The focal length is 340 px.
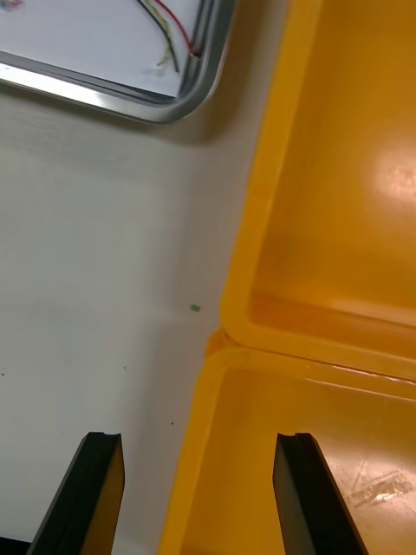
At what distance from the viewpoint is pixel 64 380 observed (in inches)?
11.71

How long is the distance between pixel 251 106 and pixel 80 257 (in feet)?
0.57

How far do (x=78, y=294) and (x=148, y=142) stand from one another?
5.21 inches

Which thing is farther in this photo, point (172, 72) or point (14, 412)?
point (14, 412)

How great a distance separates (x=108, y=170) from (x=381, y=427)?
0.31 metres

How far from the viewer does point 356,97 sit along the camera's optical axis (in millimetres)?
243

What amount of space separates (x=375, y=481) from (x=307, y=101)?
330 mm

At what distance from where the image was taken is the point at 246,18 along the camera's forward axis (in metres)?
0.23

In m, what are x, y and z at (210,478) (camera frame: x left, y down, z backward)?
(-0.009, 0.186, -0.315)

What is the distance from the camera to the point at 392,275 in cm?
26.9

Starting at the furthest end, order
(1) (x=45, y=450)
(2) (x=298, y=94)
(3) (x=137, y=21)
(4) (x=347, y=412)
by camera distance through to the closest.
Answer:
(1) (x=45, y=450)
(4) (x=347, y=412)
(3) (x=137, y=21)
(2) (x=298, y=94)

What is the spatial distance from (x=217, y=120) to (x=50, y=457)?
33.0 centimetres

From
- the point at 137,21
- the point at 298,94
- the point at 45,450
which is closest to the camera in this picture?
the point at 298,94

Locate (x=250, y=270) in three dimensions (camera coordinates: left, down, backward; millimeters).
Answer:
(-30, -4, -206)

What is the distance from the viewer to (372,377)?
220 millimetres

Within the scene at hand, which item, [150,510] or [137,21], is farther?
[150,510]

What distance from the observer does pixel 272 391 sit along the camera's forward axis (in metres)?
0.29

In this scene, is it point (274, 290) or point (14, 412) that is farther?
point (14, 412)

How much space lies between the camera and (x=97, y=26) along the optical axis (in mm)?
238

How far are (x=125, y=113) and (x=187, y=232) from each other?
0.10 metres

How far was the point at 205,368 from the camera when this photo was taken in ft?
0.72

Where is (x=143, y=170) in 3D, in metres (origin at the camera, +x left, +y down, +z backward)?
(0.043, -0.080, -0.257)

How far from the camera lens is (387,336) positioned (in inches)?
9.93
